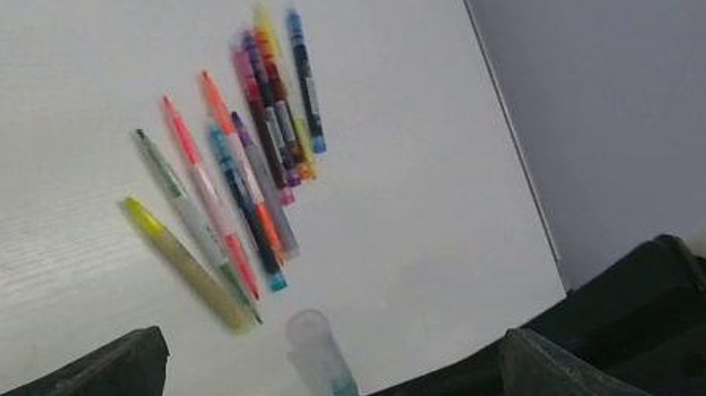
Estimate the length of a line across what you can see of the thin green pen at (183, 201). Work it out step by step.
Physical span ≈ 13.7 cm
Edge pixels: (137, 129), (260, 322)
Span in the image = √((260 - 137)² + (322 - 129)²) = 229 px
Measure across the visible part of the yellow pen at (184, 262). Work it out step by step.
Physical span ≈ 10.6 cm
Edge pixels: (125, 199), (247, 329)
Span in the image = √((247 - 125)² + (329 - 199)²) = 178 px
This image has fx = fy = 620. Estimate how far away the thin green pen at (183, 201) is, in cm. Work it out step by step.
Distance = focal length · physical span / span in the image = 620 · 13.7 / 229 = 37.1 cm
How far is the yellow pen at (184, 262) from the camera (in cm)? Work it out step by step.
Distance = focal length · physical span / span in the image = 620 · 10.6 / 178 = 36.9 cm
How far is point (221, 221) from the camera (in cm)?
38.6
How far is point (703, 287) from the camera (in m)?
0.197
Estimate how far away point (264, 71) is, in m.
0.438
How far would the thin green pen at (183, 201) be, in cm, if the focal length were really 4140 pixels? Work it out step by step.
Distance = focal length · physical span / span in the image = 4140 · 13.7 / 229 = 247.7 cm
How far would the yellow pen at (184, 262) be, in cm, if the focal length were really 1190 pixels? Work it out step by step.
Distance = focal length · physical span / span in the image = 1190 · 10.6 / 178 = 70.9 cm
